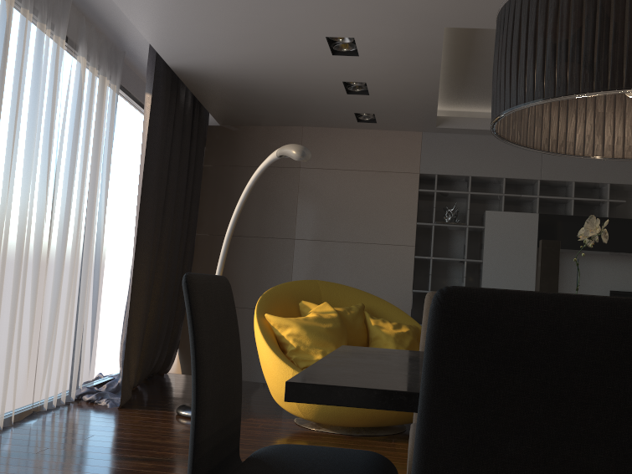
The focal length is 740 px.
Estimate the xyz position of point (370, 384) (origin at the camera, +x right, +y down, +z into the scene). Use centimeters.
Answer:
(11, 30, 149)

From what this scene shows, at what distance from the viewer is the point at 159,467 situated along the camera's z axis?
12.2ft

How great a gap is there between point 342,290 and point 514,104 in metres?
4.11

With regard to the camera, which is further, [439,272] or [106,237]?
[439,272]

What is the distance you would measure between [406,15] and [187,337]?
433 centimetres

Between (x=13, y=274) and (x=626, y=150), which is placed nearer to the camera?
(x=626, y=150)

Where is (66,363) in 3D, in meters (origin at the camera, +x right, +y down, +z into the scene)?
(-1.73, 0.88, 5.23)

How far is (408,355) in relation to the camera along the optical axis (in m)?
2.24

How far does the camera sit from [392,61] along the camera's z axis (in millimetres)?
4943

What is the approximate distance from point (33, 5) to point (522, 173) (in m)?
4.43

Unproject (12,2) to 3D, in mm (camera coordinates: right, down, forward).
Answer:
(-1647, -1279, 4103)

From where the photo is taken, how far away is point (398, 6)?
3977mm

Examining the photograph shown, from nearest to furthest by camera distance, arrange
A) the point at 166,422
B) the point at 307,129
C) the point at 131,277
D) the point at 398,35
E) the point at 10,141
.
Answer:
the point at 10,141
the point at 398,35
the point at 166,422
the point at 131,277
the point at 307,129

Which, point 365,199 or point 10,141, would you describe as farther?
point 365,199

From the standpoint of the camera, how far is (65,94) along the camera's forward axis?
4921mm

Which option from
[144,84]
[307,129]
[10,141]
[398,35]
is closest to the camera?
[10,141]

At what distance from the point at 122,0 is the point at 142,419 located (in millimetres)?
2647

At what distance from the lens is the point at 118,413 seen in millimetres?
5097

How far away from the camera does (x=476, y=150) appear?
692 centimetres

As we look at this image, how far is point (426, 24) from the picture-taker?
4213 mm

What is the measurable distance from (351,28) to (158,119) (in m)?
1.98

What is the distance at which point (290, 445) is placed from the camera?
2.14 meters

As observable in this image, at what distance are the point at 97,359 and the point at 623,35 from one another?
5.38 meters
